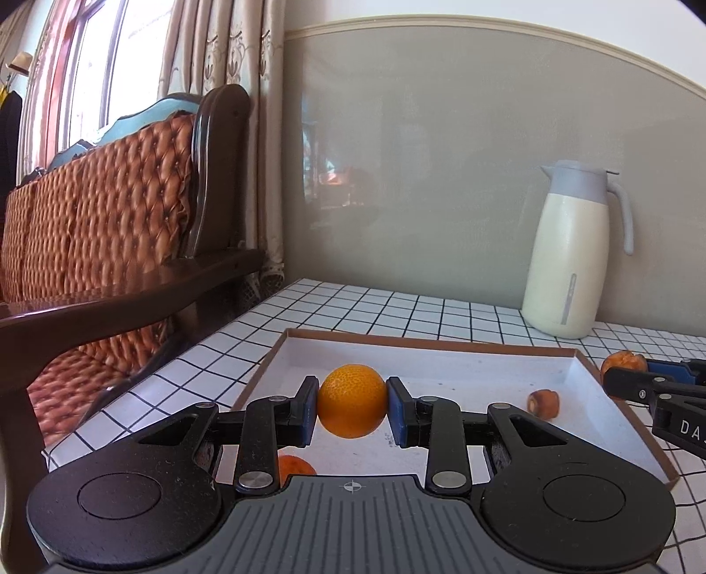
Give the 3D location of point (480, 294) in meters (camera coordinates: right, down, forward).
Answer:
(0.245, -0.020, 0.607)

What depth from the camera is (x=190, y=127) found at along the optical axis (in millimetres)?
496

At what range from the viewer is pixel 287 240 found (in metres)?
0.699

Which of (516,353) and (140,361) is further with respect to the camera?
(140,361)

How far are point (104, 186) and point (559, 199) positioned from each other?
3.023 feet

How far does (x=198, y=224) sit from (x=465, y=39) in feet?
2.015

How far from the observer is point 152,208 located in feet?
1.719

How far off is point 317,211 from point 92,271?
1.802 feet

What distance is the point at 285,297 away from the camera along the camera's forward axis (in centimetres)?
56.8

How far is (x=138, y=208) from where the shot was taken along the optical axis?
534mm

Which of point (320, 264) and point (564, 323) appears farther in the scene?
point (320, 264)

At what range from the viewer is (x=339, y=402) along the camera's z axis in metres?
0.126

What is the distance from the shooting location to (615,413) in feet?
0.727

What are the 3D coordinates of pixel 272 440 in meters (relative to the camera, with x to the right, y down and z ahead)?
(-0.020, 0.034, 0.076)

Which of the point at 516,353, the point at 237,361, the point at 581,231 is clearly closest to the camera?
the point at 516,353

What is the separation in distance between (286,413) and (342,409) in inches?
1.12

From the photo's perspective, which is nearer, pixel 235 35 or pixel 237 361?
pixel 237 361

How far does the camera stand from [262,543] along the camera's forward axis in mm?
43

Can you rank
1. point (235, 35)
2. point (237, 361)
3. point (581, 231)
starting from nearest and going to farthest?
1. point (237, 361)
2. point (581, 231)
3. point (235, 35)

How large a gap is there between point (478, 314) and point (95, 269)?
2.650 feet

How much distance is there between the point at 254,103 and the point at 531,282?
618mm

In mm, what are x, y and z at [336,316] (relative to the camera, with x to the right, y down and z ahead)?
(-26, 17, 499)

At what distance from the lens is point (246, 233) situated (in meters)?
0.649
